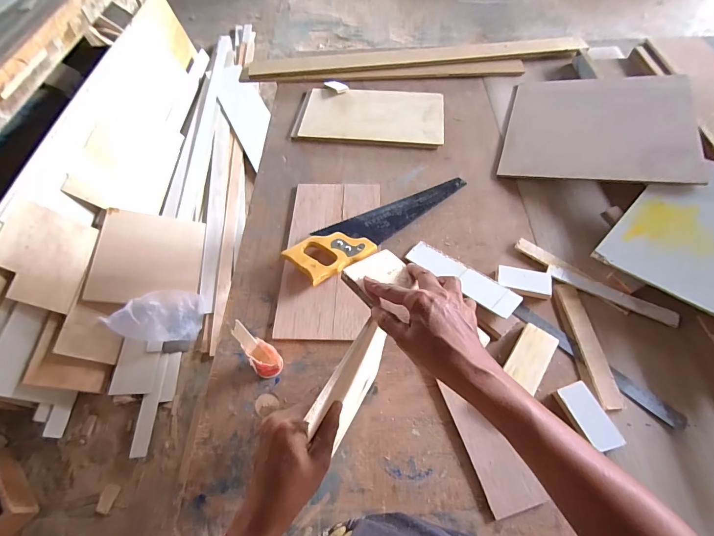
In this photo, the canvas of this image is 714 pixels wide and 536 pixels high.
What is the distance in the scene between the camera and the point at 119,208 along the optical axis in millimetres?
1614

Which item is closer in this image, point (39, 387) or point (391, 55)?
point (391, 55)

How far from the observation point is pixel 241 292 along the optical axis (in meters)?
0.636

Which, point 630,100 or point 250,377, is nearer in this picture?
point 250,377

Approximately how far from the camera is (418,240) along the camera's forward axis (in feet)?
2.293

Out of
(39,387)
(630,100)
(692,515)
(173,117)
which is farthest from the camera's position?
(173,117)

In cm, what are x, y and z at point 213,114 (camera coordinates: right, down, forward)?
(-88.3, -94.3, 217.8)

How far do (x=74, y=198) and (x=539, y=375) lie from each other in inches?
69.96

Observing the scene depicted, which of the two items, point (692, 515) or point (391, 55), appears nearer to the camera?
point (692, 515)

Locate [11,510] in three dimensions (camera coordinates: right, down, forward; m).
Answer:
(-1.043, 0.732, 1.069)

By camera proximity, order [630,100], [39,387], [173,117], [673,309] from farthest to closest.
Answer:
[173,117] → [39,387] → [630,100] → [673,309]

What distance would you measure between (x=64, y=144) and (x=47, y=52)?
345 mm

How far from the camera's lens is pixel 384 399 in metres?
0.535

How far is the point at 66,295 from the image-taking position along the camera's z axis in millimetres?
1321

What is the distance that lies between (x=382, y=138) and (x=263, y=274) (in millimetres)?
450

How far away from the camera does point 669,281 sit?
0.582 meters

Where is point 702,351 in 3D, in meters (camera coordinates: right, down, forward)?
(0.559, 0.134, 0.574)

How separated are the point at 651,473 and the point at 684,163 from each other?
579 mm

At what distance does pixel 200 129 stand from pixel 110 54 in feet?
1.723

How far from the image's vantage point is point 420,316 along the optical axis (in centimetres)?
30.5

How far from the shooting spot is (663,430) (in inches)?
19.91

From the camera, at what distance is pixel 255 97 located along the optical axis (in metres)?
2.343

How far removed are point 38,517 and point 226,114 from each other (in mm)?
2038
